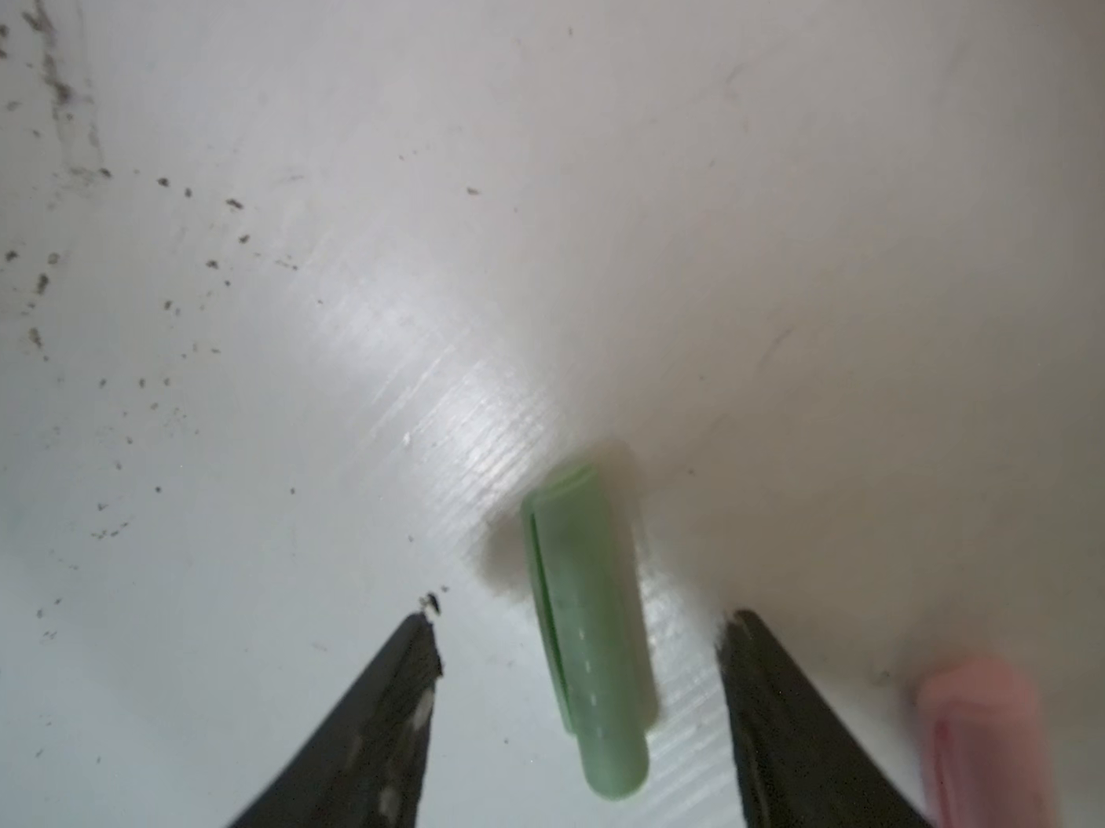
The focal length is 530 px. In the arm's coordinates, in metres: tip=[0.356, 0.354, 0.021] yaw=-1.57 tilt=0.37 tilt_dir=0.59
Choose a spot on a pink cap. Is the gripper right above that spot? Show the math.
Pink cap: pixel (986, 774)
Going straight down, the gripper lands at: (576, 631)
Error right in the picture: about 0.068 m
Error up in the picture: about -0.014 m
Picture right, in the arm's axes = (cos(yaw), sin(yaw)) = (cos(-1.57), sin(-1.57)) = (0.001, -1.000)
Picture up, in the arm's axes = (-sin(yaw), cos(yaw)) = (1.000, 0.001)
Move = error right * picture right + error up * picture up = 0.068 * (0.001, -1.000) + (-0.014) * (1.000, 0.001) = (-0.014, -0.068) m
Target = tip + move = (0.356, 0.354) + (-0.014, -0.068) = (0.342, 0.286) m
Distance to move = sqrt((-0.014)^2 + (-0.068)^2) = 0.069 m
Lined up (within 0.02 m)? 0.069 >= 0.02, so no
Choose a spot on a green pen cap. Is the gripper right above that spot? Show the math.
Green pen cap: pixel (568, 512)
Going straight down, the gripper lands at: (576, 631)
Error right in the picture: about -0.002 m
Error up in the picture: about 0.022 m
Picture right, in the arm's axes = (cos(yaw), sin(yaw)) = (cos(-1.57), sin(-1.57)) = (0.001, -1.000)
Picture up, in the arm's axes = (-sin(yaw), cos(yaw)) = (1.000, 0.001)
Move = error right * picture right + error up * picture up = -0.002 * (0.001, -1.000) + 0.022 * (1.000, 0.001) = (0.022, 0.002) m
Target = tip + move = (0.356, 0.354) + (0.022, 0.002) = (0.378, 0.356) m
Distance to move = sqrt(0.022^2 + 0.002^2) = 0.022 m
Lined up (within 0.02 m)? 0.022 >= 0.02, so no
